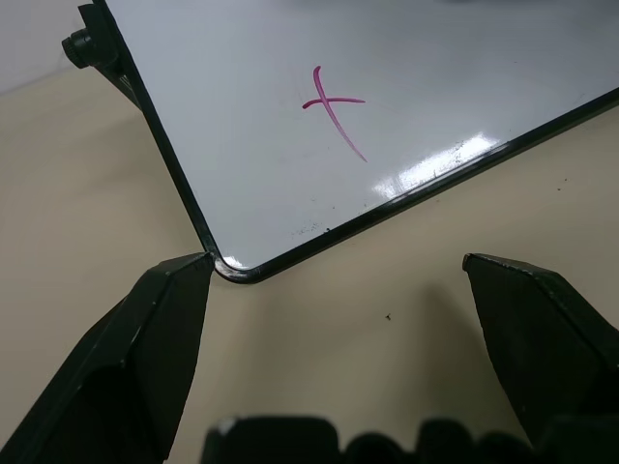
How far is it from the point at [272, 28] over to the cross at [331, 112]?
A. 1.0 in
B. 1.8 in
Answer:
B
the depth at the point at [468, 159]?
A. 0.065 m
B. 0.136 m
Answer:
B
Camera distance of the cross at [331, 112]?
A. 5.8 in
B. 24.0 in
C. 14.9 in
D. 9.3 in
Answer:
A
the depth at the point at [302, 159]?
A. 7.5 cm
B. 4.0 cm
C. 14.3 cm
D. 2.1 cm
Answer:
C
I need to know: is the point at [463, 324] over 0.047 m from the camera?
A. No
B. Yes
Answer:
B
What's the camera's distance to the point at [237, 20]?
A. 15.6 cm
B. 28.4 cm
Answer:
A
